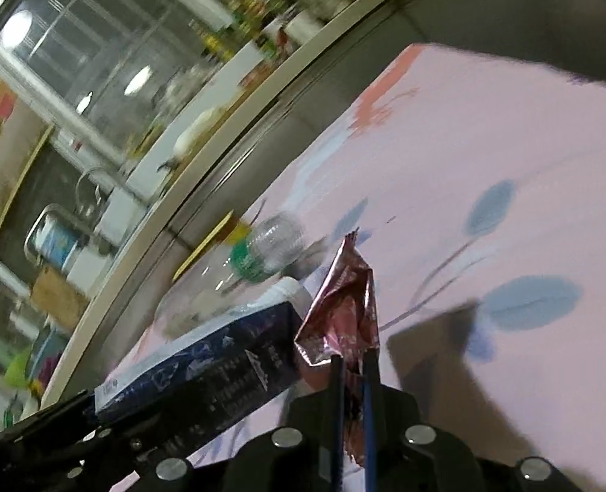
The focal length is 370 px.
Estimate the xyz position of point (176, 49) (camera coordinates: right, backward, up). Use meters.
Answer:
(-0.517, -1.254, 0.771)

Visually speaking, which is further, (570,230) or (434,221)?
(434,221)

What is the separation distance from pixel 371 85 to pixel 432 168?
295 mm

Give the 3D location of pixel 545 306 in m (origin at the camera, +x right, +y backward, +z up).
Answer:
(0.084, -0.108, -0.020)

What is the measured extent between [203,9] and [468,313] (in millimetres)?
1490

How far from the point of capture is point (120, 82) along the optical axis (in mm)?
1272

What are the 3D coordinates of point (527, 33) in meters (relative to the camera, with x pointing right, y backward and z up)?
(0.378, -0.491, 0.393)

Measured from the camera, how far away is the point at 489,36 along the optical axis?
58.7cm

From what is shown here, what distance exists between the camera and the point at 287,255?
0.975 ft

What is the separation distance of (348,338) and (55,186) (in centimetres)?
156.3

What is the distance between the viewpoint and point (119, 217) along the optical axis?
128.1 cm

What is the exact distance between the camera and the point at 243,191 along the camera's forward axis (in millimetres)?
820

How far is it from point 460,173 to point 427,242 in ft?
0.158

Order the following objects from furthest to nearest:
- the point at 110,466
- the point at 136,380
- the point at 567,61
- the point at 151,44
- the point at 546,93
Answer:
the point at 151,44
the point at 567,61
the point at 546,93
the point at 136,380
the point at 110,466

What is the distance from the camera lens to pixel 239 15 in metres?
1.184

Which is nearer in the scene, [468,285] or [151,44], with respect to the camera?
[468,285]

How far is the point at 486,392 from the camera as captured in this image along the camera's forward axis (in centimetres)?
10.8

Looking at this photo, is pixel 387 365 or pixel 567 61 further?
pixel 567 61

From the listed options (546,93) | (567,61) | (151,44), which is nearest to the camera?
(546,93)

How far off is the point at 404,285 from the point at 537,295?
0.232ft

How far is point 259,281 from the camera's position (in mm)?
306

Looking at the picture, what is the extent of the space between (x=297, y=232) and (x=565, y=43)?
55.2 centimetres

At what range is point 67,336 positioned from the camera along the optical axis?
133.7cm
